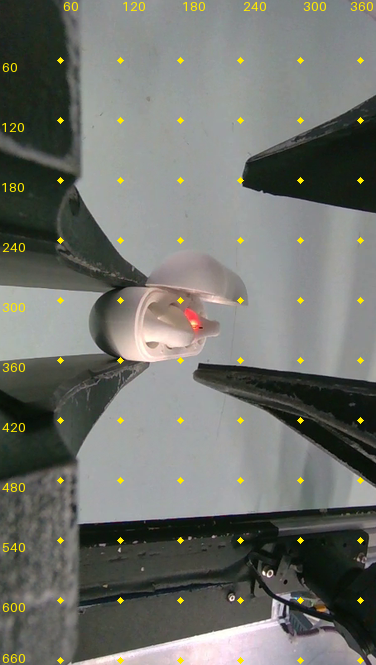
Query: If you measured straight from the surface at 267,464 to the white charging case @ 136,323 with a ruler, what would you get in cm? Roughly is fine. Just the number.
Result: 41
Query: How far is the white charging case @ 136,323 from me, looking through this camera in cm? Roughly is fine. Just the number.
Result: 11
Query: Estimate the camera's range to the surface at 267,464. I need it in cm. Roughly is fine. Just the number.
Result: 46
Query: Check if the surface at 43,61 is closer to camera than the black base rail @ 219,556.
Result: yes
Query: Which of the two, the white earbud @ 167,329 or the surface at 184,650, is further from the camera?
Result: surface at 184,650
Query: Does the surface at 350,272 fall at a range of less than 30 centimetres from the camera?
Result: no
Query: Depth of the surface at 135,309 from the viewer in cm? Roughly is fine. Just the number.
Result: 11
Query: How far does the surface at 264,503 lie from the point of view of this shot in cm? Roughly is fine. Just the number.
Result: 46
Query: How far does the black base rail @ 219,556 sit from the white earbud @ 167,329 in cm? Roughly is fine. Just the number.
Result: 43
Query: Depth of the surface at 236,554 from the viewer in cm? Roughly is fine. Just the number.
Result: 44
